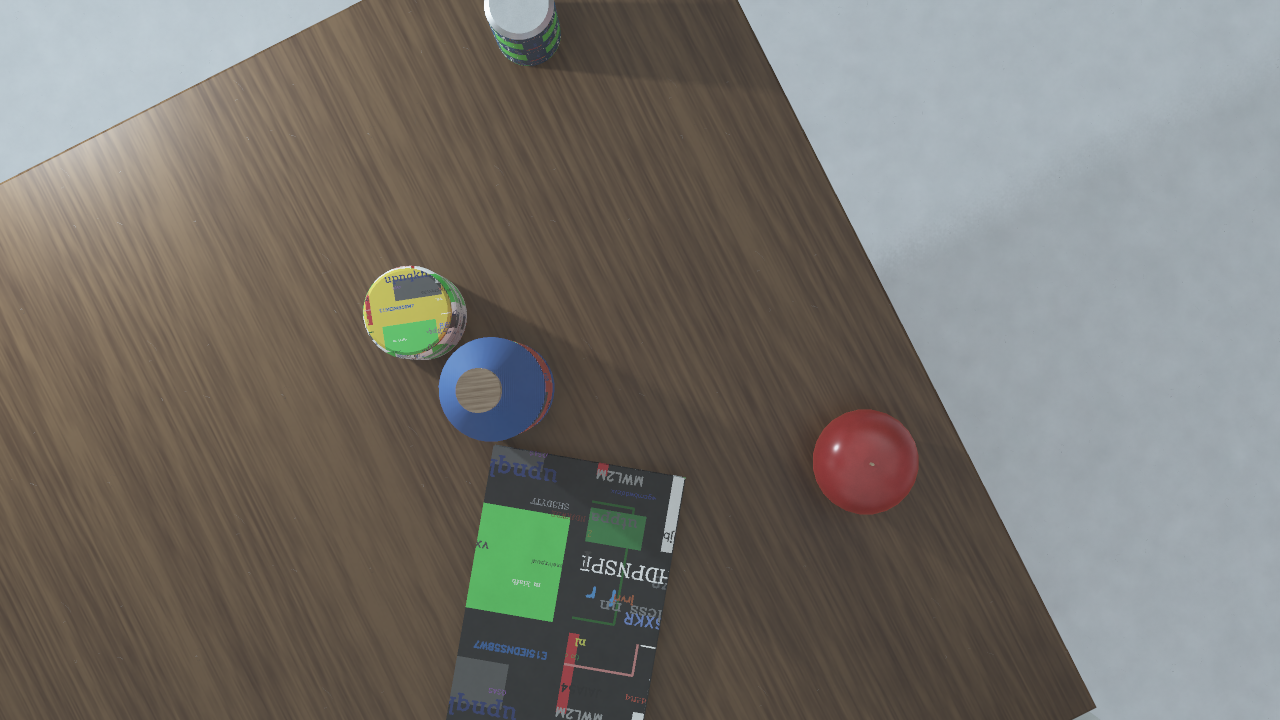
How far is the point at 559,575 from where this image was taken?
158.3cm

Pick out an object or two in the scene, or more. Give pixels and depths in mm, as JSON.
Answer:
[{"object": "jar", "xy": [414, 313], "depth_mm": 1486}, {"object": "bottle", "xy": [495, 389], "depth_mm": 1303}]

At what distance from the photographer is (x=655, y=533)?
1.584 m

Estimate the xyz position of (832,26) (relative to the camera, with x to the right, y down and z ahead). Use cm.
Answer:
(23.7, -41.1, 241.0)

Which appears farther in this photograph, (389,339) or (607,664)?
(607,664)

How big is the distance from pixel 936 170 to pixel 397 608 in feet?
3.531

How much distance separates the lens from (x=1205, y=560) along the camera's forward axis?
240.4 centimetres

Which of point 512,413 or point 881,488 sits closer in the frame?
point 512,413

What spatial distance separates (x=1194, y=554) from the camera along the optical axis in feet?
7.889

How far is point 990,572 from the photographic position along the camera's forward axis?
1.603 metres

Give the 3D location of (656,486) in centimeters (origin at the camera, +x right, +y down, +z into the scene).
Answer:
(1.3, 10.2, 158.4)

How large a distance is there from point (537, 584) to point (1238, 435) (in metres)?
1.164

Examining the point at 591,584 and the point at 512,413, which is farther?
the point at 591,584

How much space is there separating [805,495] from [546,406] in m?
0.236

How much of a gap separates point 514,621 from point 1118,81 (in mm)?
1212

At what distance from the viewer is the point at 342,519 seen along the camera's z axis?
1.603m

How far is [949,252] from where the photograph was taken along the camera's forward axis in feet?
7.899

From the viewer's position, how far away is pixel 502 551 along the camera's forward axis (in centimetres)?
158.3
